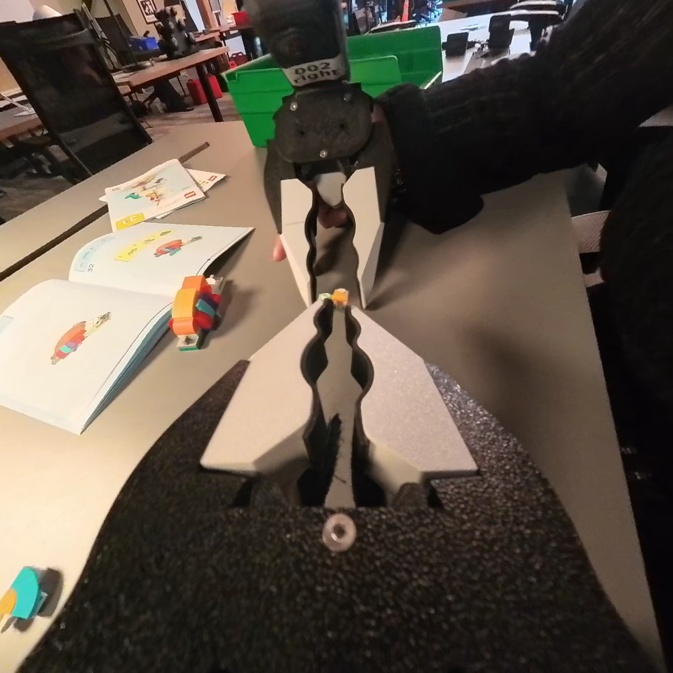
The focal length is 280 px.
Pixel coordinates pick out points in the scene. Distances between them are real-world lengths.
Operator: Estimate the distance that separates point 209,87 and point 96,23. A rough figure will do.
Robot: 290 cm
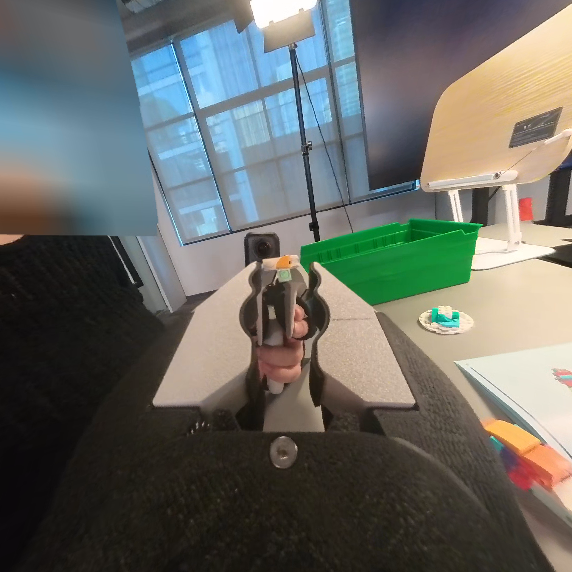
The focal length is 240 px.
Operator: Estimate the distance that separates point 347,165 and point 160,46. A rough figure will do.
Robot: 233 cm
